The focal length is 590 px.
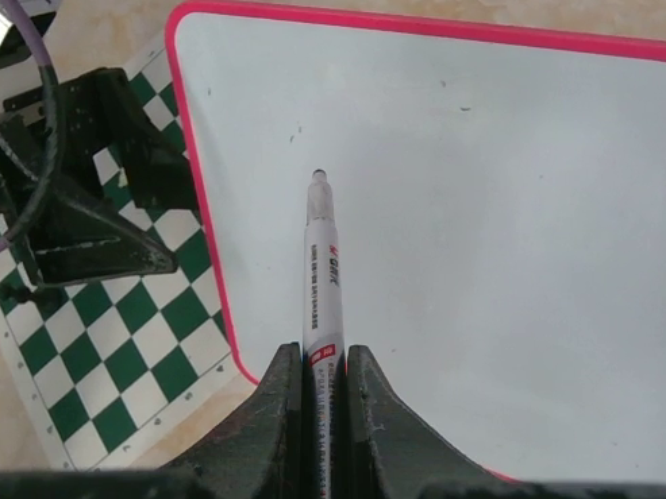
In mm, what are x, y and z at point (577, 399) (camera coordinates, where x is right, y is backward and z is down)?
(131, -304, 81)

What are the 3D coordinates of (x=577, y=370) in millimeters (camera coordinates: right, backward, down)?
(126, -294, 62)

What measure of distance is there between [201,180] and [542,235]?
0.653ft

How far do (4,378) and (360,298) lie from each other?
16.37 inches

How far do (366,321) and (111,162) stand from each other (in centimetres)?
34.6

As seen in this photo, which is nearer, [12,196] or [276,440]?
[276,440]

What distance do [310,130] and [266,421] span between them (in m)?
0.22

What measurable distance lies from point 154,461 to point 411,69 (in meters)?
0.39

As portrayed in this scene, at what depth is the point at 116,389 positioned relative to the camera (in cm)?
51.6

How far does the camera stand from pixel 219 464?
0.07 metres

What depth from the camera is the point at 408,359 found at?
13.71 inches

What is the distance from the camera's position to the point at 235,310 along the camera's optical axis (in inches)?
16.14

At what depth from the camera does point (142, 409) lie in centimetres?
50.2

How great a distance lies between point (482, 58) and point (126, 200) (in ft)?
1.36

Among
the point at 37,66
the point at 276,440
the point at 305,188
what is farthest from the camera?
the point at 37,66

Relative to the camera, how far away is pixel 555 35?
0.709ft

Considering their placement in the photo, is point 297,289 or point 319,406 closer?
point 319,406

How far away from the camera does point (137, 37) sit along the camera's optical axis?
1.999ft

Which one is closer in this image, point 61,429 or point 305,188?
point 305,188

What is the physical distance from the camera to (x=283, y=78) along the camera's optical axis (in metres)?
0.28

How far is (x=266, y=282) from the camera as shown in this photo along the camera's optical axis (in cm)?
37.6

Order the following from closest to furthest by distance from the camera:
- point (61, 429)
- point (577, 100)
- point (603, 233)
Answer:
1. point (577, 100)
2. point (603, 233)
3. point (61, 429)

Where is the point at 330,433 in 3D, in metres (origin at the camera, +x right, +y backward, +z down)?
(0.000, -0.106, 0.034)
